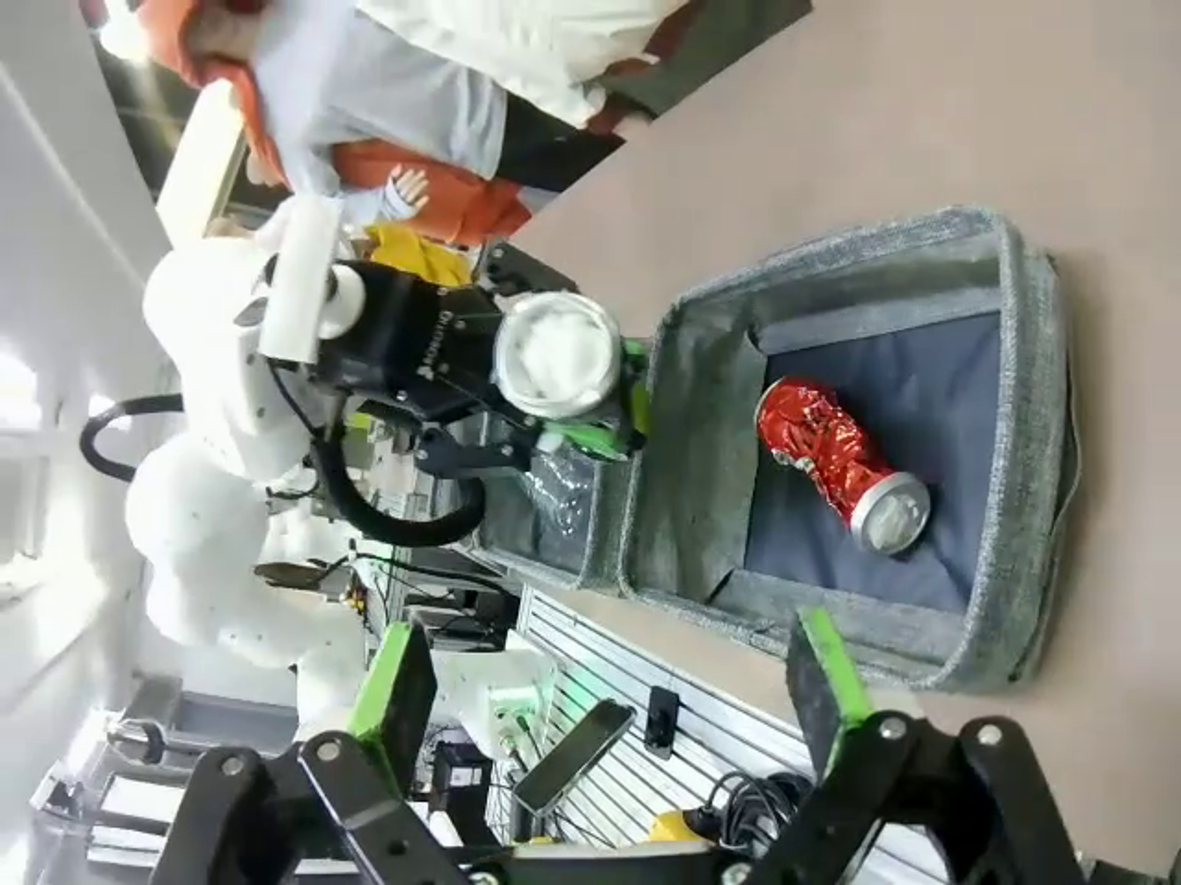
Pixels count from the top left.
[INFO] the held can seen at (560, 360) est. width: 5.6 cm
[INFO] nearer of the basket and the red can seen at (838, 463): the basket
